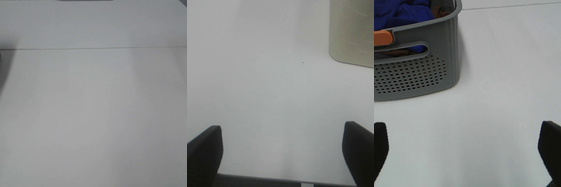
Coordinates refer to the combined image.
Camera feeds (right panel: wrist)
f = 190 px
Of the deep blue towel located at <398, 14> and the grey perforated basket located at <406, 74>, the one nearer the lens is the grey perforated basket.
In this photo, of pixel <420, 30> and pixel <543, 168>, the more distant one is pixel <543, 168>.
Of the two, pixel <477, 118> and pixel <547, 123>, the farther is pixel <477, 118>.
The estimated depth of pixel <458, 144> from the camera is 37.9 centimeters.
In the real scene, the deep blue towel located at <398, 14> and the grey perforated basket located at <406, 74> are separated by 23.2 centimeters, point to point.
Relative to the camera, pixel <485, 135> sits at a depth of 38.9 centimeters.
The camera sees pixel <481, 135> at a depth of 39.0 centimeters.
